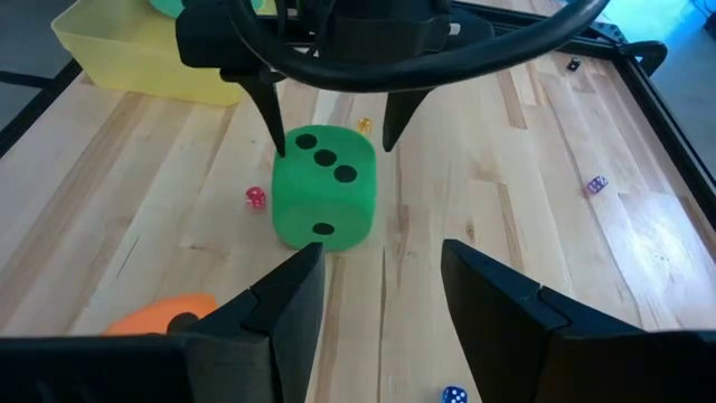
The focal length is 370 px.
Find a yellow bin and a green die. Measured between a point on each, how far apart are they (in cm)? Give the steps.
Yellow bin: at (125, 65), depth ≈ 37.2 cm
Green die: at (324, 172), depth ≈ 26.8 cm
Gap across the image ≈ 24.6 cm
Depth gap = 37.2 − 26.8 = 10.4 cm
Distance = √(gap across the image² + depth gap²) = √(24.6² + 10.4²) = 26.7 cm
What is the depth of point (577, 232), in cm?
36.4
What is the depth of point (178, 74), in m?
0.37
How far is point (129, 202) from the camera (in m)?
0.32
